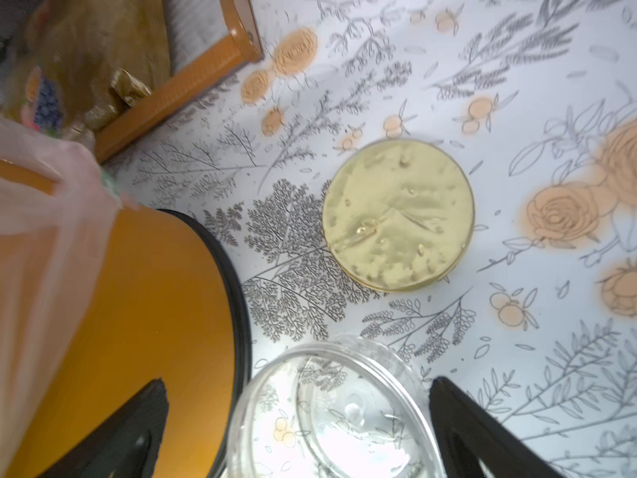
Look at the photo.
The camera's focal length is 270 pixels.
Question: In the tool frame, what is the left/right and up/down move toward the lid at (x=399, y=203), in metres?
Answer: right 0.058 / up 0.038

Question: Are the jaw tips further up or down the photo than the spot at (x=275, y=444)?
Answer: up

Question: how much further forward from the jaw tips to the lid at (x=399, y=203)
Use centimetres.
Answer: 8.3

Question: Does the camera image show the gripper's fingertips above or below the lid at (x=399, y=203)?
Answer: below

